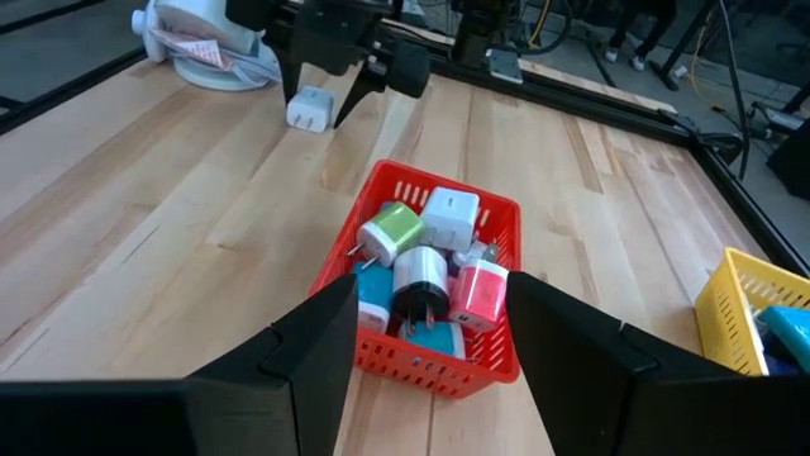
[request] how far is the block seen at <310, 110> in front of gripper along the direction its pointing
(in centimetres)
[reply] About 32.9 cm, forward only.
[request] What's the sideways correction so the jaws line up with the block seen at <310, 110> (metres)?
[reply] About 0.104 m left.
